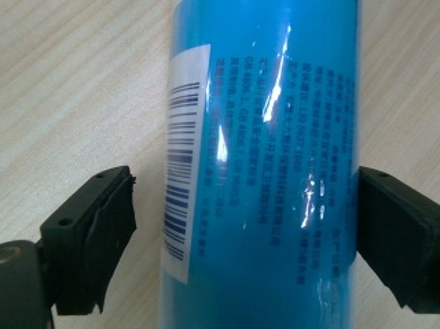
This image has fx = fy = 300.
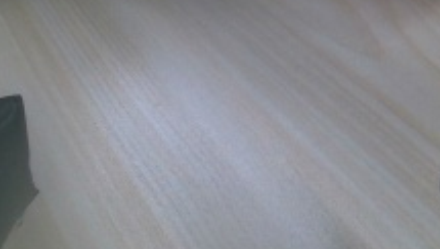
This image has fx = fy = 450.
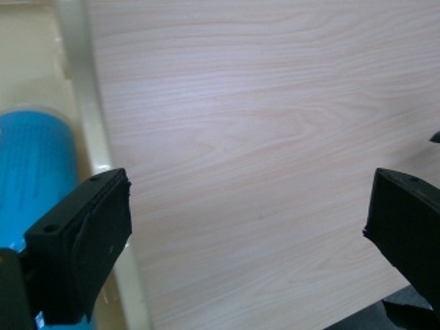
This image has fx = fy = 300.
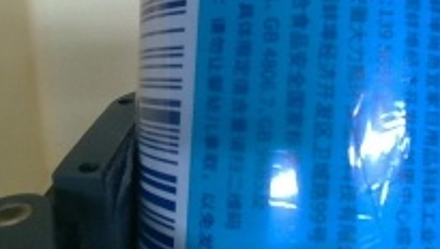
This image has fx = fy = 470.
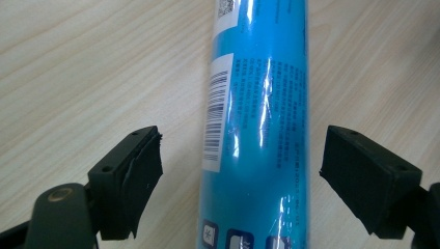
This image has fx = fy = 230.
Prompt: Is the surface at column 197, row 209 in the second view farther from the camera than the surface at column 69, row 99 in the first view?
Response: yep

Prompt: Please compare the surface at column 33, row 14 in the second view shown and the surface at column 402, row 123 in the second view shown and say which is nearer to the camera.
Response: the surface at column 402, row 123 in the second view shown

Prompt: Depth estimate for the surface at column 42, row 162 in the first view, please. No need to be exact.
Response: 11 cm

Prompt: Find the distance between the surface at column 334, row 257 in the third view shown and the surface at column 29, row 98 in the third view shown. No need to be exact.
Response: 37 cm

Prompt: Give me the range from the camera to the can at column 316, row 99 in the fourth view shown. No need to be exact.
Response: 6 cm

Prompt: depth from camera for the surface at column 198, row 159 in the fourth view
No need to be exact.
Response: 6 cm

